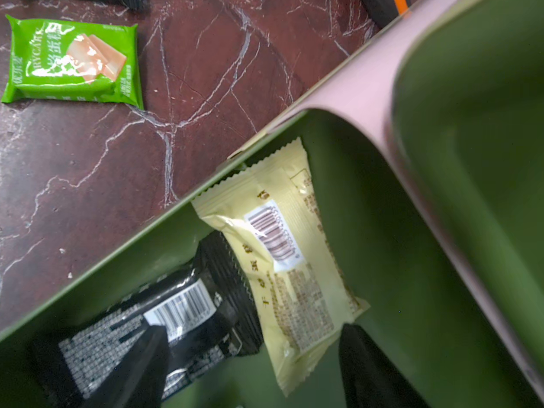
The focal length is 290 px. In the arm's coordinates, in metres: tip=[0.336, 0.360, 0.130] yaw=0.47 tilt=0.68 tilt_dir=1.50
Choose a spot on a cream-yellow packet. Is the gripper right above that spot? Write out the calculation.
Cream-yellow packet: pixel (261, 206)
Where the gripper would land: (225, 308)
Gap right in the image ≈ 0.010 m
Gap up in the image ≈ 0.041 m
Image right, in the arm's axes = (cos(yaw), sin(yaw)) = (cos(0.47), sin(0.47)) = (0.892, 0.453)
Image up, in the arm's axes = (-sin(yaw), cos(yaw)) = (-0.453, 0.892)
Move = gap right · image right + gap up · image up = 0.010 · (0.892, 0.453) + 0.041 · (-0.453, 0.892) = (-0.010, 0.041) m
New position = tip + move = (0.336, 0.360) + (-0.010, 0.041) = (0.326, 0.401) m
Distance to move = √((-0.010)² + 0.041²) = 0.042 m
Lined up (within 0.02 m)? 0.042 ≥ 0.02, so no
